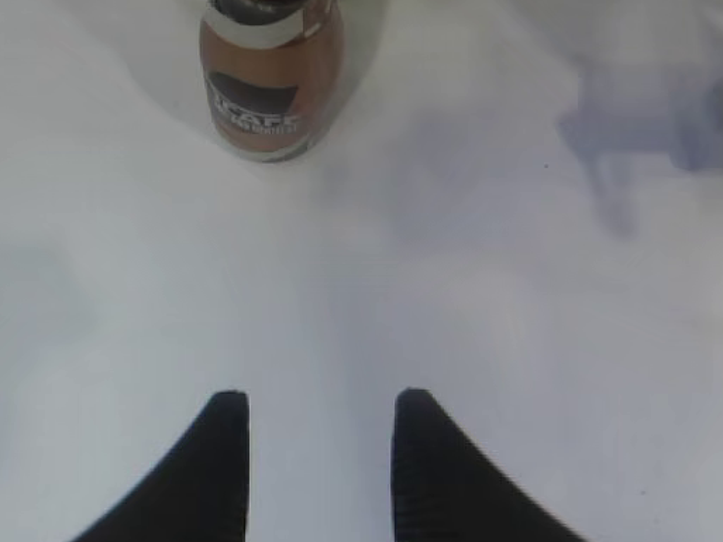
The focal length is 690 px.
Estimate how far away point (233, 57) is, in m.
0.251
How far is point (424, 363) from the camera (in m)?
0.333
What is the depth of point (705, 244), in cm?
35.2
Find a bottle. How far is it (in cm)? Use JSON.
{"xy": [271, 26], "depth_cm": 22.9}
